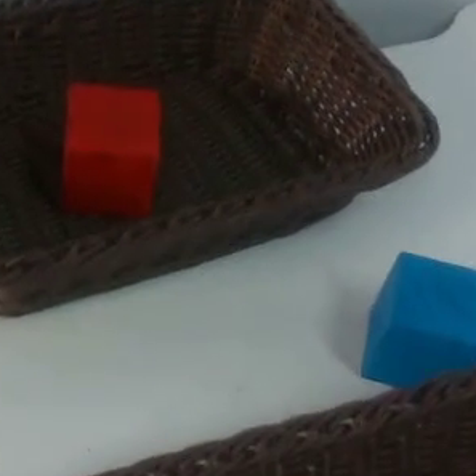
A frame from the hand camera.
(1) If the camera turned toward the blue cube located at (x=430, y=327) and badly overshot, from which edge of the view would the blue cube located at (x=430, y=327) leave, left or right?
Solution: Left
(2) If the picture were gradually cropped from its right side, which of the blue cube located at (x=430, y=327) or the red cube located at (x=112, y=129) would survive longer?
Solution: The red cube
